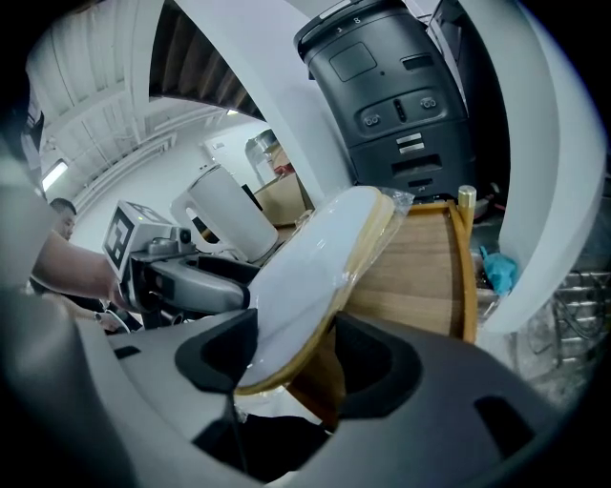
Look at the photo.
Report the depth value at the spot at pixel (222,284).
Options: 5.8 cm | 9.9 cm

9.9 cm

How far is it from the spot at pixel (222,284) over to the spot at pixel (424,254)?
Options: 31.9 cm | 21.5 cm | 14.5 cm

21.5 cm

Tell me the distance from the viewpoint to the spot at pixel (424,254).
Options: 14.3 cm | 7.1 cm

14.3 cm

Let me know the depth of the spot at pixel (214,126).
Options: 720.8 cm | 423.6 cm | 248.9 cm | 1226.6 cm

248.9 cm

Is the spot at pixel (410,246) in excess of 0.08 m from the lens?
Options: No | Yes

Yes

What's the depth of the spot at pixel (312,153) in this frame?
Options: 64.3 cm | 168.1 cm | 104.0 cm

64.3 cm

